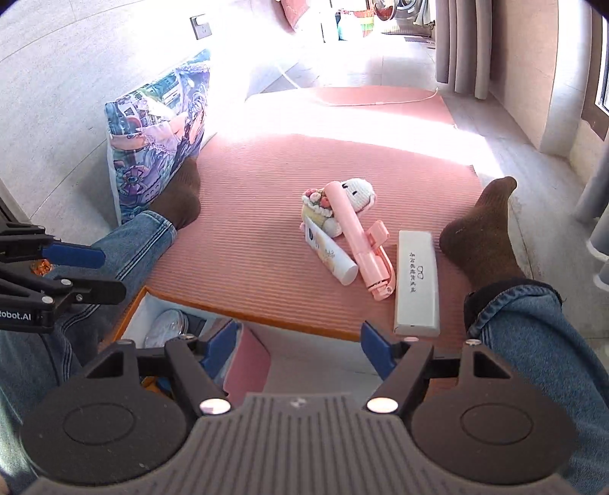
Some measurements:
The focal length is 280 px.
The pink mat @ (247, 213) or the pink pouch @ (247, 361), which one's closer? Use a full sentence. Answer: Looking at the pink pouch @ (247, 361) and the pink mat @ (247, 213), the camera sits closer to the pink pouch.
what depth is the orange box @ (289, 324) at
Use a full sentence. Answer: Seen from the camera, the orange box @ (289, 324) lies at a depth of 253mm.
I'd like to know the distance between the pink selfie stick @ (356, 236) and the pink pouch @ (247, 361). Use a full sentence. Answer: The 3D distance between the pink selfie stick @ (356, 236) and the pink pouch @ (247, 361) comes to 212mm.
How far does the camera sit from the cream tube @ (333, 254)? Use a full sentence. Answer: Seen from the camera, the cream tube @ (333, 254) lies at a depth of 378mm.
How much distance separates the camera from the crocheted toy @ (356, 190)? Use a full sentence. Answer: Relative to the camera, the crocheted toy @ (356, 190) sits at a depth of 409mm.
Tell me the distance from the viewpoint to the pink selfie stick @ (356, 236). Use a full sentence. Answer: The distance from the camera to the pink selfie stick @ (356, 236) is 376mm.
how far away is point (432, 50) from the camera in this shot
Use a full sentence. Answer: The distance from the camera to point (432, 50) is 1479mm.
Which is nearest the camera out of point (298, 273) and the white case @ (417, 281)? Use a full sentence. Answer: Depth-wise, of point (298, 273) and the white case @ (417, 281), the nearer is the white case @ (417, 281).
